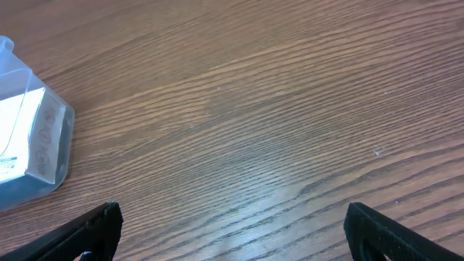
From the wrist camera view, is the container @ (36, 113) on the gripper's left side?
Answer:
yes
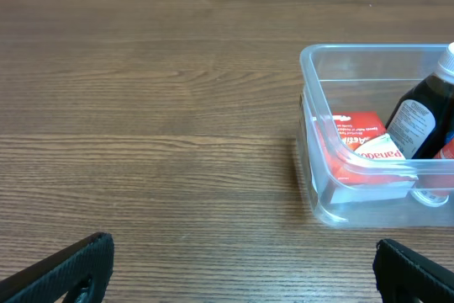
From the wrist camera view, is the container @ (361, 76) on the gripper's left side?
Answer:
no
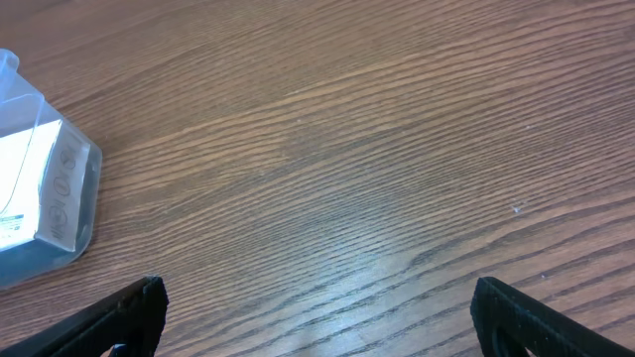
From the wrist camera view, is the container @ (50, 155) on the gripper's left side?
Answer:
yes
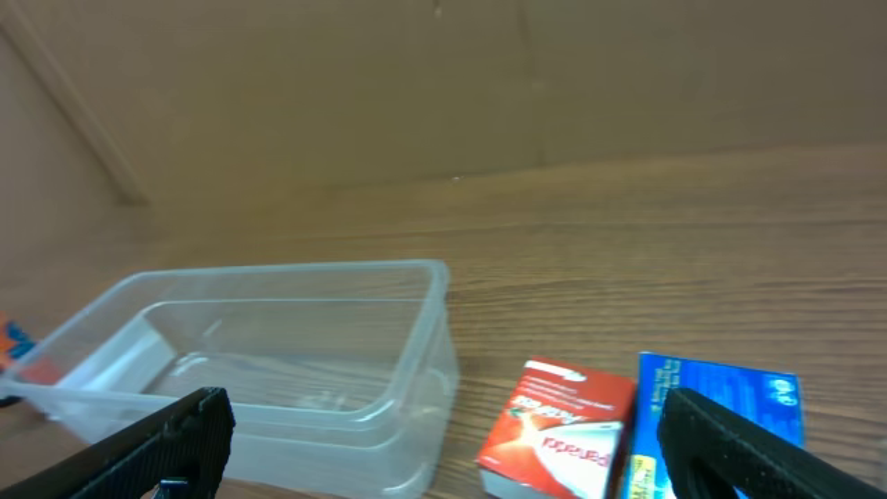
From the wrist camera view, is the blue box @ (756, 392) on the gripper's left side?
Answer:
no
